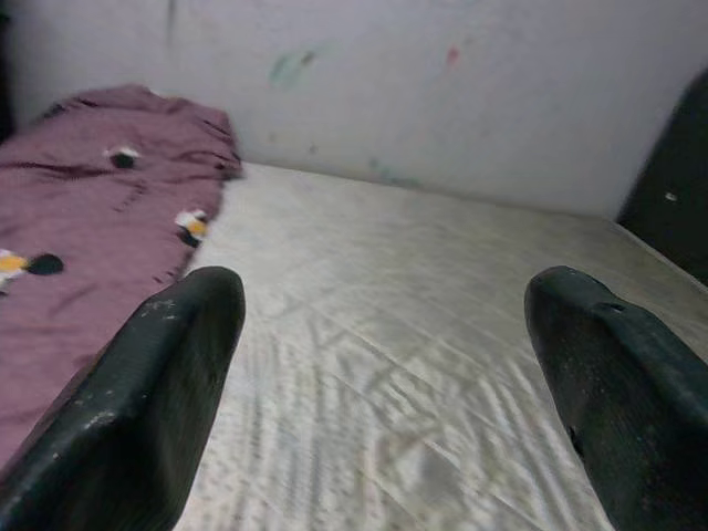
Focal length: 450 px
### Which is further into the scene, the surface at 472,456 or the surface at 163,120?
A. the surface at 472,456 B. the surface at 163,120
B

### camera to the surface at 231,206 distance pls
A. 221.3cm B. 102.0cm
B

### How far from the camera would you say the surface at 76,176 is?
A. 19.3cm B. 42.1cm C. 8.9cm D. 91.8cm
D

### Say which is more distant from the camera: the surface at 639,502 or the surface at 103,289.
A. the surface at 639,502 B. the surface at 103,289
B

